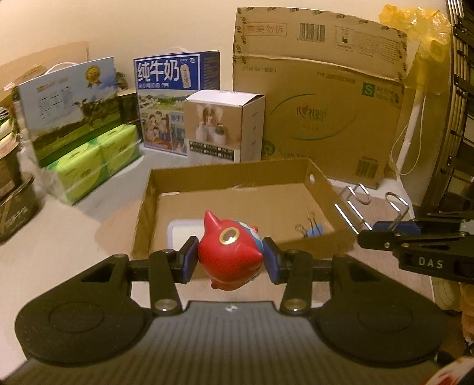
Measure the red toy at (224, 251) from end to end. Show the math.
Actual span ≈ 4.1 cm
Edge pixels: (198, 247), (263, 259)
Span in the image = √((263 − 198)² + (259 − 247)²) = 66 px
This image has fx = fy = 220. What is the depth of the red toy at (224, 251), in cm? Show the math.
Distance from the camera = focal length × actual span / span in the image = 220 × 4.1 / 66 = 13.7 cm
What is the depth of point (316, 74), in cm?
39.9
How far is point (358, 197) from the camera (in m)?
0.46
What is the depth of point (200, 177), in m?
0.44
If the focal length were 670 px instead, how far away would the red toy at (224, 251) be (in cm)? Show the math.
Distance from the camera = focal length × actual span / span in the image = 670 × 4.1 / 66 = 41.6 cm
